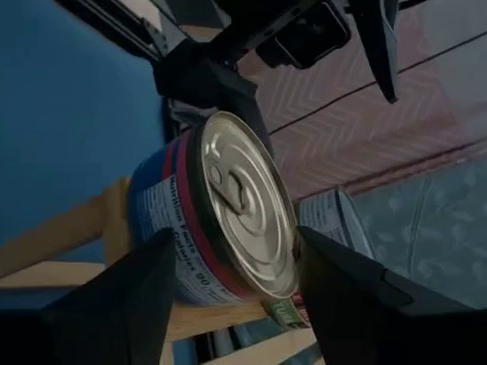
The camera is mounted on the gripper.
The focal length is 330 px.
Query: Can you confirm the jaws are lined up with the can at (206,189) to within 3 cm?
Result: Yes.
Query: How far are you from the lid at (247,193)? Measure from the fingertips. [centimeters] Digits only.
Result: 4.3
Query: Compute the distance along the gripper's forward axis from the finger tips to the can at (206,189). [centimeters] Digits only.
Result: 1.7
